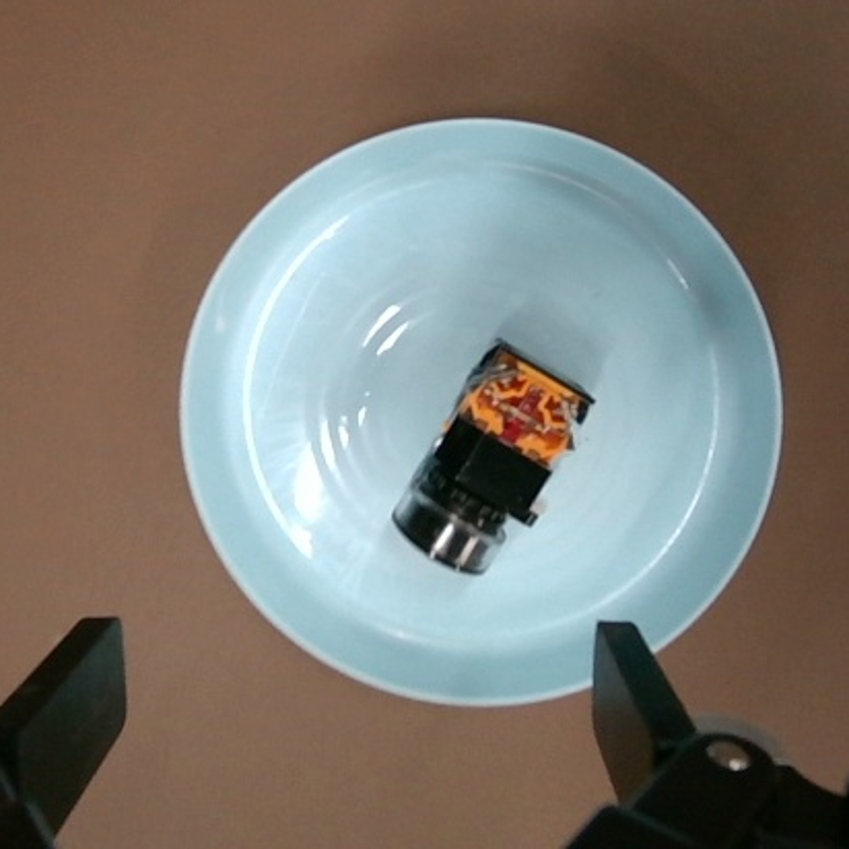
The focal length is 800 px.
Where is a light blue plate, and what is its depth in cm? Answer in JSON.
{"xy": [437, 240], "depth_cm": 25.2}
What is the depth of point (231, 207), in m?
0.26
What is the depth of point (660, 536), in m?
0.26
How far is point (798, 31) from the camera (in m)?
0.24
